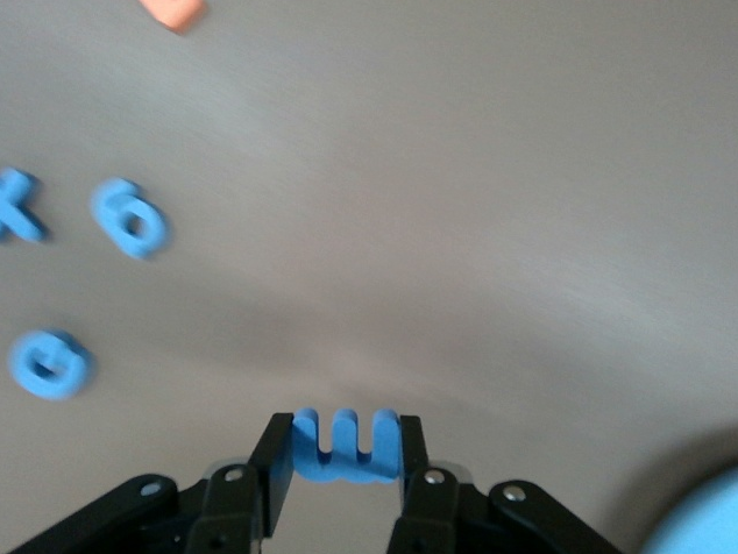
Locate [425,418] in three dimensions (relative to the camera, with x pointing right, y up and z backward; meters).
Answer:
(0.030, -0.074, -0.235)

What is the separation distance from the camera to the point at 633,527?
24.7 cm

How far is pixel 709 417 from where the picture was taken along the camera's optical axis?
239mm

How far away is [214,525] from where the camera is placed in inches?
3.53

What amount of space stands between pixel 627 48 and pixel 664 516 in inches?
9.75

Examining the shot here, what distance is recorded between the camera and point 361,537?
243 millimetres

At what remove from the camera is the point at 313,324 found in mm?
226

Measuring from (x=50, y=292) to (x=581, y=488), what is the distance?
29.4cm

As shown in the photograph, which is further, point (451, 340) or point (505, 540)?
point (451, 340)

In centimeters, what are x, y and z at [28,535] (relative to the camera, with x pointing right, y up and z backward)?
(-18.0, -13.7, -23.7)

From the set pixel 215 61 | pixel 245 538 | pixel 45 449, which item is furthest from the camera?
pixel 45 449

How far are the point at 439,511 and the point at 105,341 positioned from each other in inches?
7.64

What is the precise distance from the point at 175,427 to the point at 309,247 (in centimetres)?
11.7

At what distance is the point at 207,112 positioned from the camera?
211 millimetres

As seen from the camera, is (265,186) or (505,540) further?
(265,186)

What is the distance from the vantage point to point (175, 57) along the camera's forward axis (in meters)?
0.207

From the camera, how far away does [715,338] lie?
23.3cm
